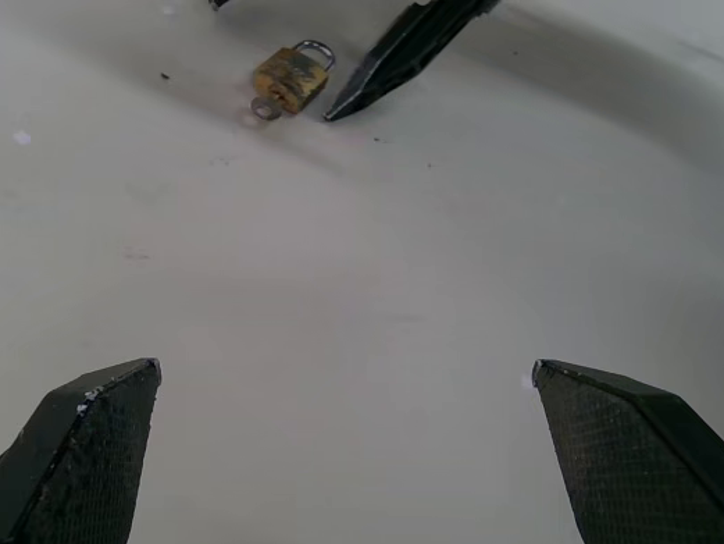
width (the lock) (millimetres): 23
